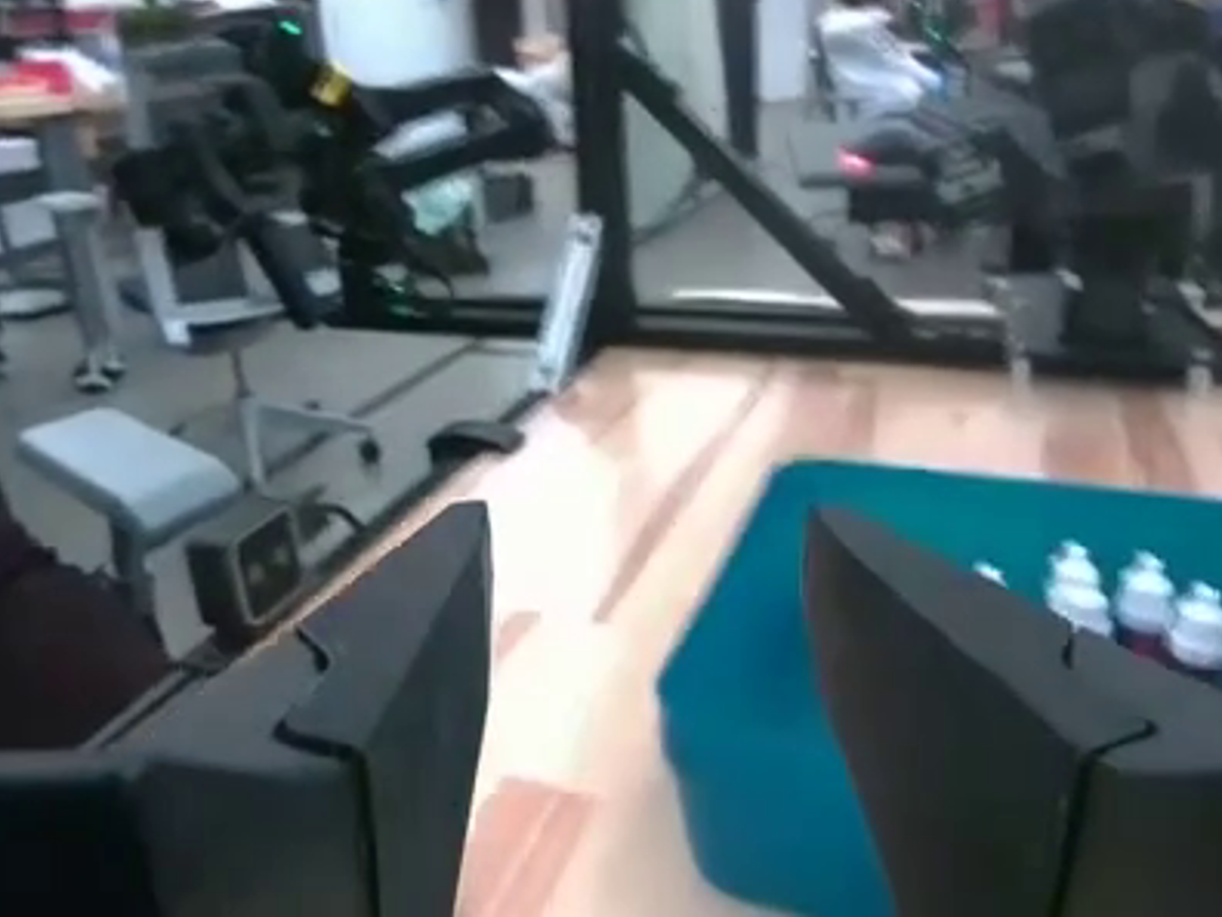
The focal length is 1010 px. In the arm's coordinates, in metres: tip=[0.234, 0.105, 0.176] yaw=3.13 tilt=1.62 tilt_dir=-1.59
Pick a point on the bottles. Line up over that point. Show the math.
Bottles: at (1134, 600)
Spot straight below the gripper: below the image
Error right in the image ≈ 0.201 m
Error up in the image ≈ 0.225 m
Image right, in the arm's axes = (cos(yaw), sin(yaw)) = (cos(3.13), sin(3.13)) = (-1.000, 0.012)
Image up, in the arm's axes = (-sin(yaw), cos(yaw)) = (-0.012, -1.000)
Move = error right · image right + error up · image up = 0.201 · (-1.000, 0.012) + 0.225 · (-0.012, -1.000) = (-0.204, -0.223) m
New position = tip + move = (0.234, 0.105) + (-0.204, -0.223) = (0.030, -0.118) m
Length of the move = √((-0.204)² + (-0.223)²) = 0.302 m
Lined up before the move (within 0.02 m)? 0.302 ≥ 0.02, so no
